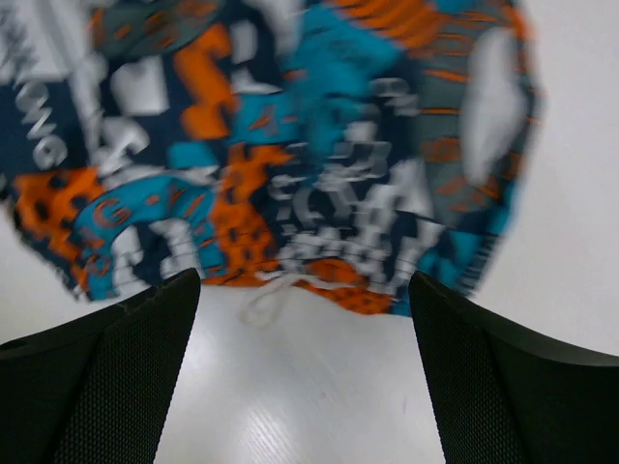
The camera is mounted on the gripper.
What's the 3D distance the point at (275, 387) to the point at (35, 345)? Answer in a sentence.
From the point at (275, 387) to the point at (35, 345) it is 255 millimeters.
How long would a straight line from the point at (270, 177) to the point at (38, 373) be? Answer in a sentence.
The distance of the point at (270, 177) from the point at (38, 373) is about 179 millimeters.
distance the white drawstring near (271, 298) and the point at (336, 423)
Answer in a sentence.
The vector from the white drawstring near (271, 298) to the point at (336, 423) has a length of 129 millimeters.
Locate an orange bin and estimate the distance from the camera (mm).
I can't spot any orange bin.
